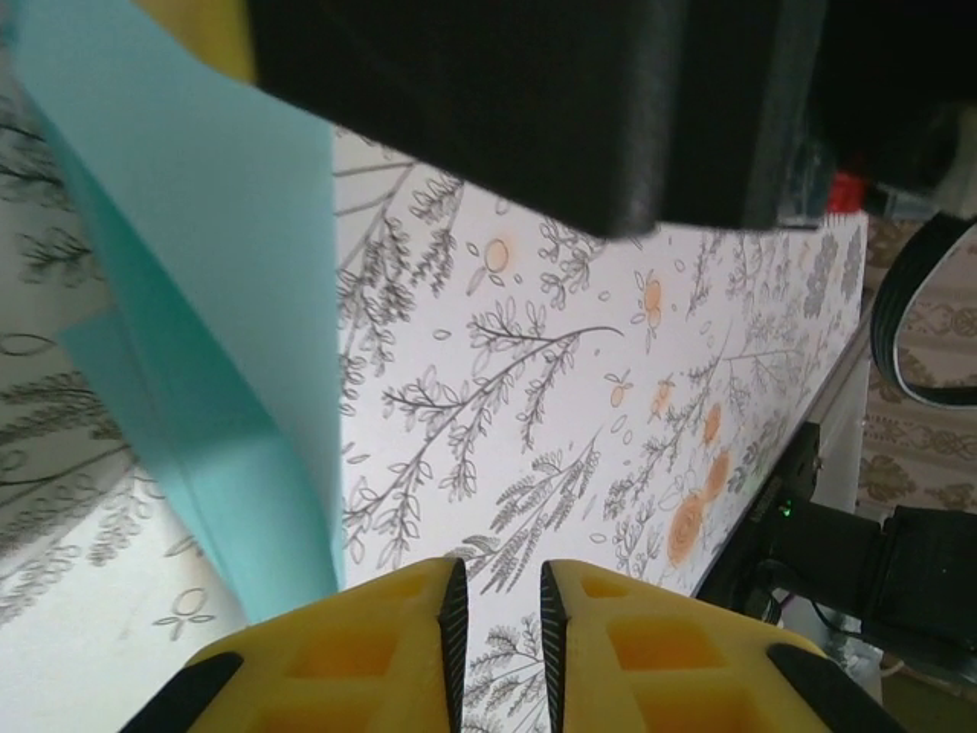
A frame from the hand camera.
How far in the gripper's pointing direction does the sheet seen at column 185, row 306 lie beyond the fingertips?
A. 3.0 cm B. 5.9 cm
A
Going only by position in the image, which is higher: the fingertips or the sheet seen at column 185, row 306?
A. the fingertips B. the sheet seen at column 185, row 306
B
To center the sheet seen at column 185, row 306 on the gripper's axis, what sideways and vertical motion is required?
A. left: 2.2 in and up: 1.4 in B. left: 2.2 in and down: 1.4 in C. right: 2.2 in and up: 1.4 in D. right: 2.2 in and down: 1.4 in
A
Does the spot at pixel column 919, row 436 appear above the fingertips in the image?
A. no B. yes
B
